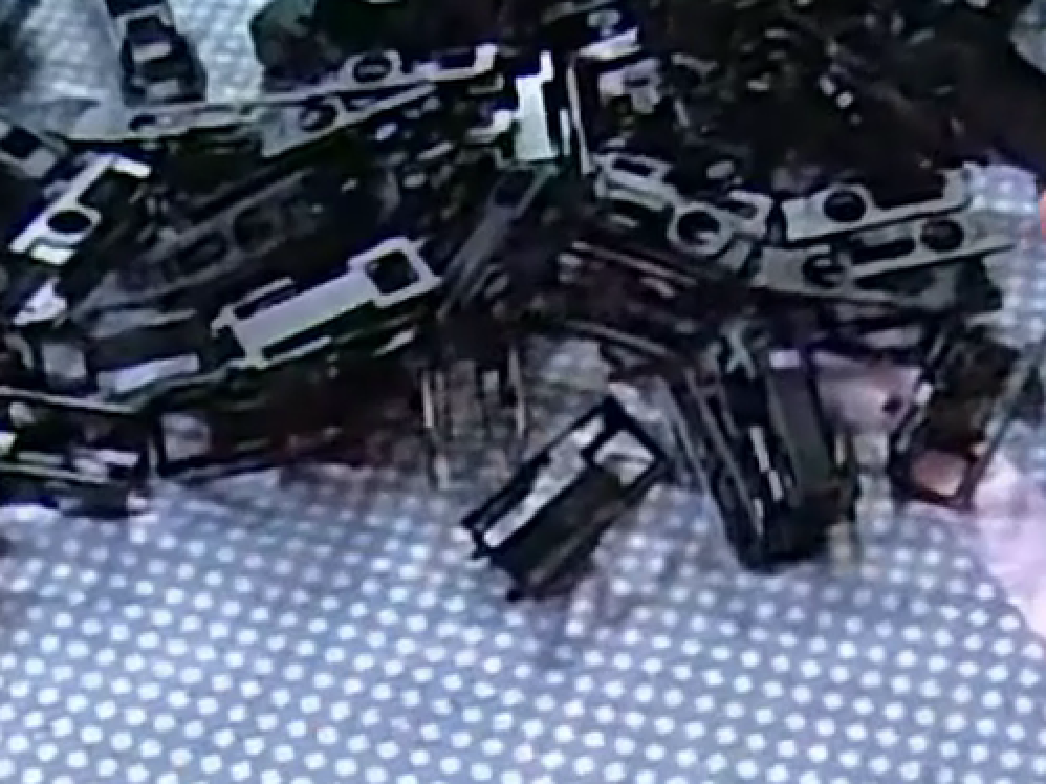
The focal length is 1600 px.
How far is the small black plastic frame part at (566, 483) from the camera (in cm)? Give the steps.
Endpoints: (497, 570), (648, 430)
Real span: about 3.8 cm
Span in pixels = sqrt((648 - 497)^2 + (570 - 430)^2) = 206 px
Depth = focal length * real span / span in pixels = 1600 * 3.8 / 206 = 29.5 cm
